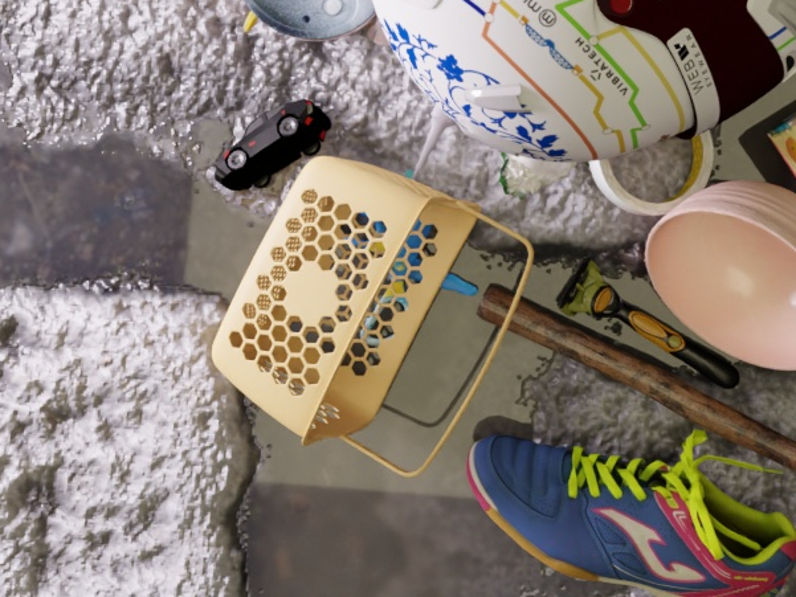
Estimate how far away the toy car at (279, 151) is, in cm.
89.4
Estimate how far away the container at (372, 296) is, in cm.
83.6
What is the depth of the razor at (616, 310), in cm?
89.5
